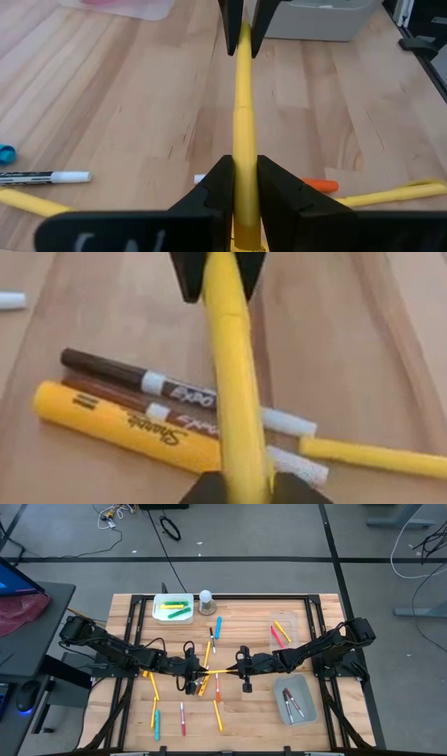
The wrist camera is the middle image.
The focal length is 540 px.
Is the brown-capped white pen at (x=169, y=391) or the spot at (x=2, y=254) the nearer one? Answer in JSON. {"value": "brown-capped white pen at (x=169, y=391)"}
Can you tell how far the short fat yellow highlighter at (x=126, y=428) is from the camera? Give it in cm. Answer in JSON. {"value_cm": 24.5}
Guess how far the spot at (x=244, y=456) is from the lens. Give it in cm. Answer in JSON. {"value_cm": 10.6}
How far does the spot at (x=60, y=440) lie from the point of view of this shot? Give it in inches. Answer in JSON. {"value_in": 10.0}
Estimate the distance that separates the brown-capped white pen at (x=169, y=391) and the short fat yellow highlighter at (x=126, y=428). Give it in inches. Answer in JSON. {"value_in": 1.5}
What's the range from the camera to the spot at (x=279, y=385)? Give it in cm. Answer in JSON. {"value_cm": 29.4}
